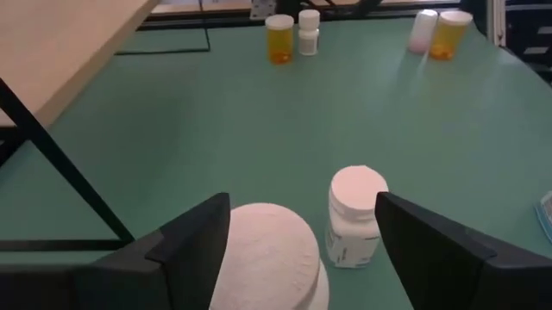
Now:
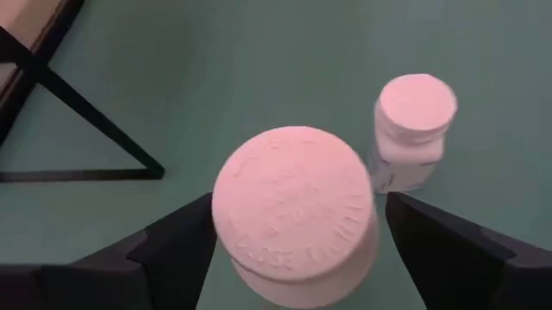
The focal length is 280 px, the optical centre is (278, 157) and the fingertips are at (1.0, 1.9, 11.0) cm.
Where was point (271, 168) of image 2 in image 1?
[242, 234]
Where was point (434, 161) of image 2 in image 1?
[375, 237]
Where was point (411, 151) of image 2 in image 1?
[357, 227]
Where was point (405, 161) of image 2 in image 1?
[353, 235]
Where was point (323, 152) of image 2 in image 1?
[281, 223]
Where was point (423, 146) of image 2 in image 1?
[365, 224]
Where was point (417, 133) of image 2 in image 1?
[360, 211]
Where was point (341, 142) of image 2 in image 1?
[294, 216]
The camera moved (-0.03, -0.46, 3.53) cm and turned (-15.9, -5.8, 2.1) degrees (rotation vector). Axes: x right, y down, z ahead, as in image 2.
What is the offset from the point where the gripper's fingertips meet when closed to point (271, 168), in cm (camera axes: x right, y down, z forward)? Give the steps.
Same point in image 1: (242, 234)
Lens distortion: small
Without the rotation = (242, 234) rotated by (15.9, 5.8, -2.1) degrees = (273, 155)
Parallax in y = 155 - 168 = -13 px
Pixels from centre = 155 - 157 = -2 px
Depth = (focal length · move down - pixels from centre · move ahead) / parallax = (280 · (-0.46) - (-2) · 3.53) / (-13) = (-128.8 - (-7.06)) / (-13) = -121.74 / (-13) = 9.4 cm
Right of the camera = (x - centre x) · depth / focal length = (271 - 278) · 9.4 / 280 = -0.2 cm
Down from the camera = (y - centre y) · depth / focal length = (168 - 157) · 9.4 / 280 = 0.4 cm
From the fingertips = (right, down, depth) - fingertips = (-0.2, 0.4, 9.4) - (1.0, 1.9, 11.0) = (-1.2, -1.5, -1.6) cm
If I closed now, would that point be between the fingertips? no
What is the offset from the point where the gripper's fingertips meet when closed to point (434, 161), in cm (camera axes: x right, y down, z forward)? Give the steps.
Same point in image 1: (375, 237)
Lens distortion: small
Without the rotation = (375, 237) rotated by (15.9, 5.8, -2.1) degrees = (405, 155)
Parallax in x = 405 - 434 = -29 px
Pixels from centre = 405 - 278 = 127 px
Depth = (focal length · move right - pixels from centre · move ahead) / parallax = (280 · (-0.03) - 127 · 3.53) / (-29) = (-8.4 - 448.31) / (-29) = -456.71 / (-29) = 15.7 cm
Right of the camera = (x - centre x) · depth / focal length = (434 - 278) · 15.7 / 280 = 8.7 cm
Down from the camera = (y - centre y) · depth / focal length = (161 - 157) · 15.7 / 280 = 0.2 cm
From the fingertips = (right, down, depth) - fingertips = (8.7, 0.2, 15.7) - (1.0, 1.9, 11.0) = (7.7, -1.7, 4.7) cm
If I closed now, would that point be between the fingertips? no
